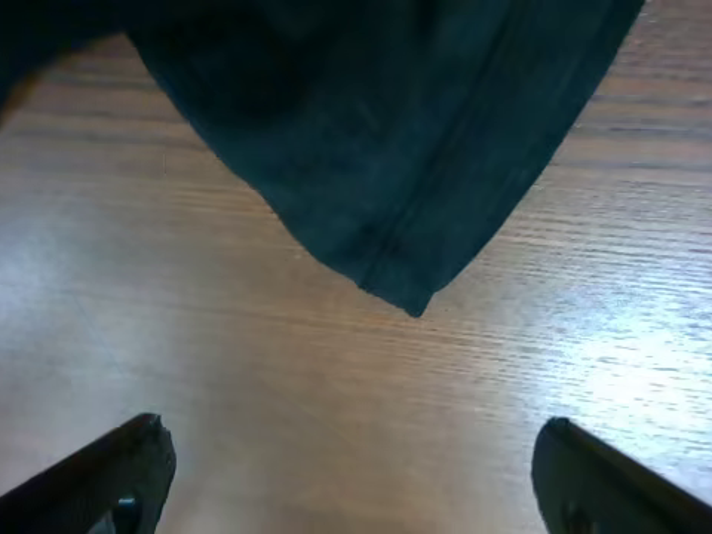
Q1. Range to the black garment at (387, 109)? Answer in a sentence.
A1. The black garment at (387, 109) sits 15.6 centimetres from the camera.

Q2. In tool terms, how much left/right and up/down until the tool tip points at the black garment at (387, 109)? Answer in a sentence.
A2. To face the black garment at (387, 109) head-on, the hand should translate 1.1 centimetres right and 5.2 centimetres up.

